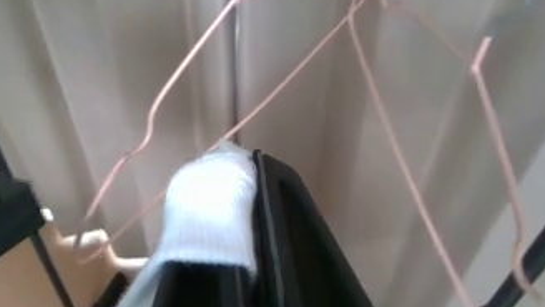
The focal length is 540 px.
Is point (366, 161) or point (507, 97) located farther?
point (366, 161)

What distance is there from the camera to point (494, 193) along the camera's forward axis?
73.5 cm

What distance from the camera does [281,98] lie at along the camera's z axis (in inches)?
31.70

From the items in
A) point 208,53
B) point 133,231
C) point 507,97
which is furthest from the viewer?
point 133,231

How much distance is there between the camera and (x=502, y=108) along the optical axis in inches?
26.16

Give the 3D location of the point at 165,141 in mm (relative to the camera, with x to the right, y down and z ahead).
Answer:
(-202, -22, 996)

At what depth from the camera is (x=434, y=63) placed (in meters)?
0.68

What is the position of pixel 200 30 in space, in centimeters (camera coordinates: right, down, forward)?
(-10.5, -17.4, 77.5)

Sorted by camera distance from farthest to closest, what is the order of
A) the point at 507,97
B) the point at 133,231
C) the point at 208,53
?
the point at 133,231, the point at 208,53, the point at 507,97

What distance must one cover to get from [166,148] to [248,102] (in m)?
0.26

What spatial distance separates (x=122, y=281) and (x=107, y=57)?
80.1 cm

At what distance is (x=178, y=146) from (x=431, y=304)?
1.740ft

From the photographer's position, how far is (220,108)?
83.8 cm

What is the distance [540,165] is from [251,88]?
1.250ft

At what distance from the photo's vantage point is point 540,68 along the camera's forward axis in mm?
603

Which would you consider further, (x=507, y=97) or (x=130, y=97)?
(x=130, y=97)

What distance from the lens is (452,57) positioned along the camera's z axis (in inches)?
25.96

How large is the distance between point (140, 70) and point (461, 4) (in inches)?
19.55

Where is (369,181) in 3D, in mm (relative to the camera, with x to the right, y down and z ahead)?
(146, 45, 852)

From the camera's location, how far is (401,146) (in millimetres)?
790

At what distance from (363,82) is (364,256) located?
40.7cm

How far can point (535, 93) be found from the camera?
622 millimetres
